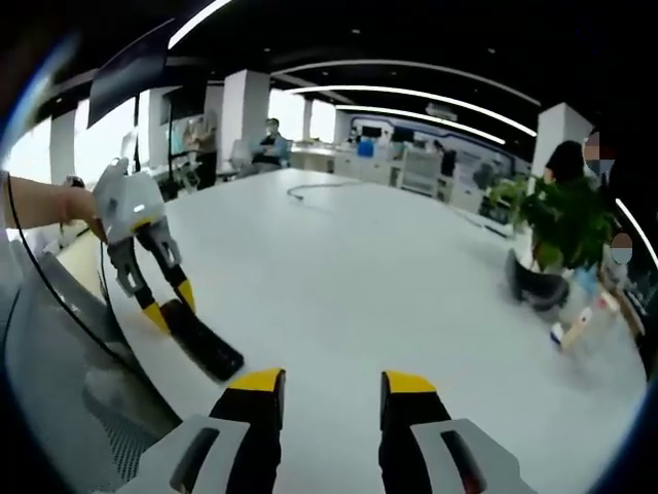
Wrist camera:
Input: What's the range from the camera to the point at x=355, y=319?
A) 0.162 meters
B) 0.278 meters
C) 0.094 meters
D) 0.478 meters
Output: B
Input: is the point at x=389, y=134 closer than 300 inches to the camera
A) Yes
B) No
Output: A
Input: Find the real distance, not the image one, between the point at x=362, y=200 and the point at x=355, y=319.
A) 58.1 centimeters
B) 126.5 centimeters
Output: A
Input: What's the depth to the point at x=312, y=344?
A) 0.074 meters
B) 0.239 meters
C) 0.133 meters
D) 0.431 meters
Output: B
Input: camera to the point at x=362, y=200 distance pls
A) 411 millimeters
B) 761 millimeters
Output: B
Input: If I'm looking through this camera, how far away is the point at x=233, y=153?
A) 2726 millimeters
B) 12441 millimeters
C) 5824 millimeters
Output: A
